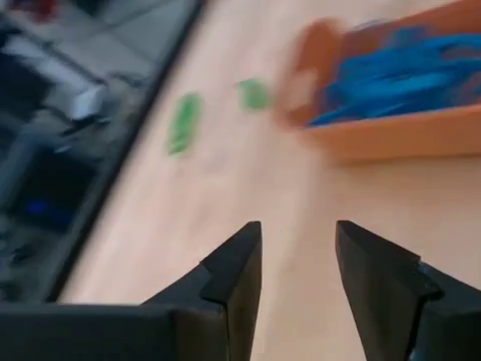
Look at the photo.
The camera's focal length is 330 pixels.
- On which side, left or right, of the fingers is the orange basket located at (425,90)? Tell me briefly.
- The answer is right.
- Which way, up or down in the wrist camera picture, should the jaws move so they point straight at the orange basket located at (425,90)? Tell me briefly.
- The answer is up.
- how far ahead of the gripper tips is the orange basket located at (425,90) along its axis
Tell me briefly.
- About 10.5 cm, forward only.
